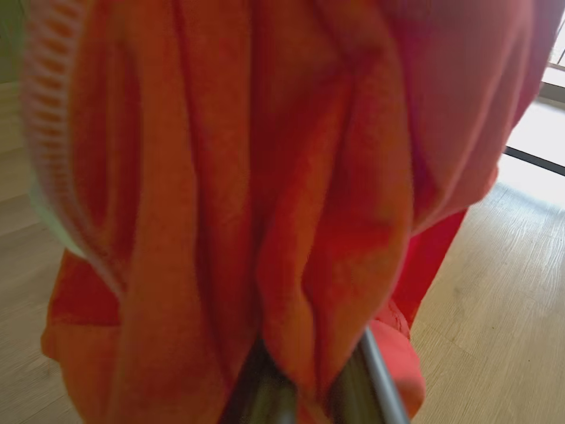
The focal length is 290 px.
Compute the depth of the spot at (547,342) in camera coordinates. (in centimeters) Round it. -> 62
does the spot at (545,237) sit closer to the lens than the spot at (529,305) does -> nope
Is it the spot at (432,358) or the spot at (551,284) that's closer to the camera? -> spot at (432,358)
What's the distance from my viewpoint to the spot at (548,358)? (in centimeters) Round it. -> 59
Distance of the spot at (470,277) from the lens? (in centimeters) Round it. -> 77
